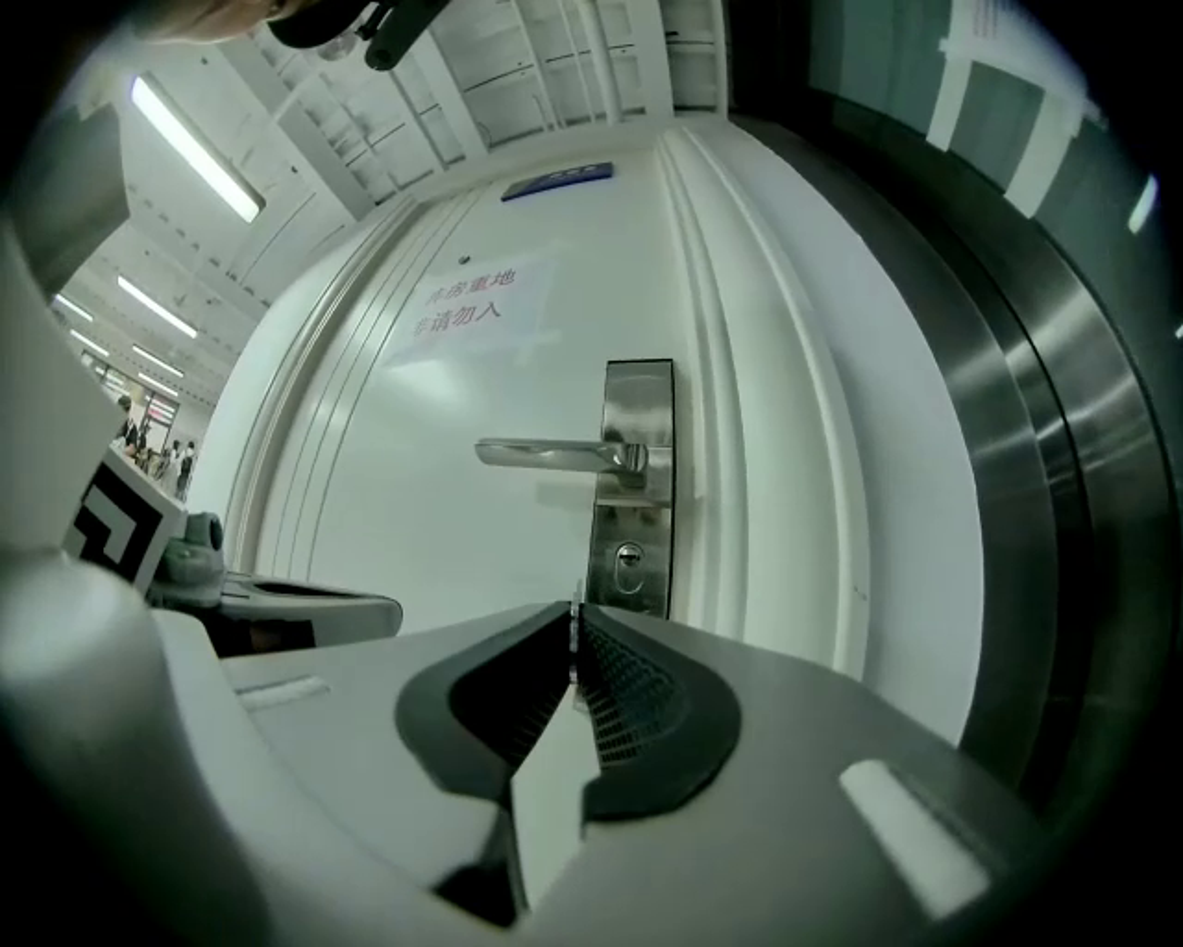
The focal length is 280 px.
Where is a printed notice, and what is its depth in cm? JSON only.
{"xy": [477, 307], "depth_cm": 38.0}
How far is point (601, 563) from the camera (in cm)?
21.6
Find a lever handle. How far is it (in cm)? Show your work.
Location: (540, 455)
Edge pixels: (477, 454), (647, 460)
Size in pixels = √((647 - 477)² + (460 - 454)²) = 170 px
True size ≈ 13.0 cm
Depth = focal length · true size / size in pixels = 280 · 13.0 / 170 = 21.4 cm
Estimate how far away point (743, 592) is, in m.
0.16
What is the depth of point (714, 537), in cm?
18.5
